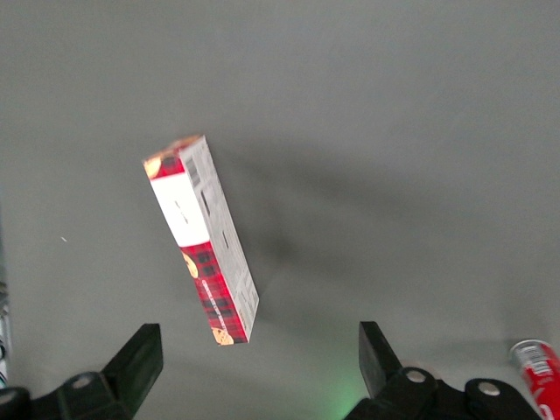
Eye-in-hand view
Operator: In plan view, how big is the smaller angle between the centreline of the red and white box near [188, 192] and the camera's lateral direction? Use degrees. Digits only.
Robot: 75
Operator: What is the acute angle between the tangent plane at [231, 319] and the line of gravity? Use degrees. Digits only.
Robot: 88
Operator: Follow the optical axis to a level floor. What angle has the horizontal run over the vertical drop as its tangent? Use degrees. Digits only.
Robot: 25
